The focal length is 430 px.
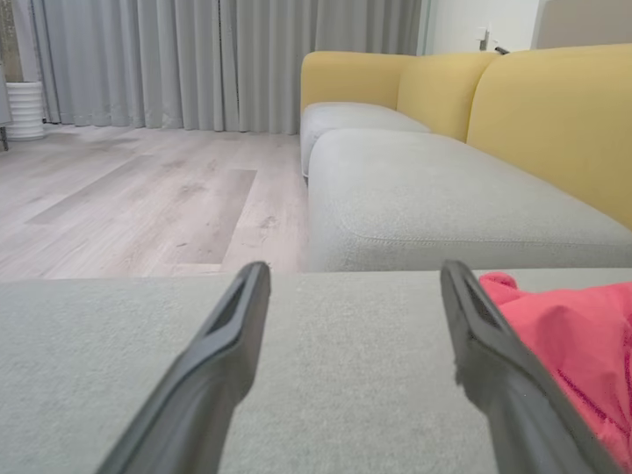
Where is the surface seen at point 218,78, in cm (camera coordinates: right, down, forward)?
(-77.7, -127.3, 352.1)

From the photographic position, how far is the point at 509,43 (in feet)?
6.282

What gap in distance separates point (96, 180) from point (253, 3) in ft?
6.693

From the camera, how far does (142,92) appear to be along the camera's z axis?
354.0 centimetres

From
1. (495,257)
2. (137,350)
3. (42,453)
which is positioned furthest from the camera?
(495,257)

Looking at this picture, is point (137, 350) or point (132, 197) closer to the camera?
point (137, 350)

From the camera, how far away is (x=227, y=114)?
3.618m

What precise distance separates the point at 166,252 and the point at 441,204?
0.941 metres

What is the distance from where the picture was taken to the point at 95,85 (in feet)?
11.474

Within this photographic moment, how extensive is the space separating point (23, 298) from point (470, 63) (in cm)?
174.3

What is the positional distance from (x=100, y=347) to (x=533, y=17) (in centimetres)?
200.9

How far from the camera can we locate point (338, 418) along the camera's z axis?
25.1 centimetres

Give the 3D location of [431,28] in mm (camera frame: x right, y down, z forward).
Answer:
(849, -1534, 3089)

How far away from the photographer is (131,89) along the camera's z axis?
3522 mm

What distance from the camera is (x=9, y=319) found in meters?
0.351

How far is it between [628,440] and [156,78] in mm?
3841

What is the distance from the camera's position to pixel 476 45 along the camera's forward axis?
228.2 centimetres

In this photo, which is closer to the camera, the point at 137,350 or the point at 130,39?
the point at 137,350

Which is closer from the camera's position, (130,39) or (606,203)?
(606,203)

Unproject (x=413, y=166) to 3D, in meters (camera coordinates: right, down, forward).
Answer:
(0.233, -0.168, 1.006)

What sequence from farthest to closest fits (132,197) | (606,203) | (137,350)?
1. (132,197)
2. (606,203)
3. (137,350)

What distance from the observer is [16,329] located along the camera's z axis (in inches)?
13.37

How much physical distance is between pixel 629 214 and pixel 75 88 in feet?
12.616
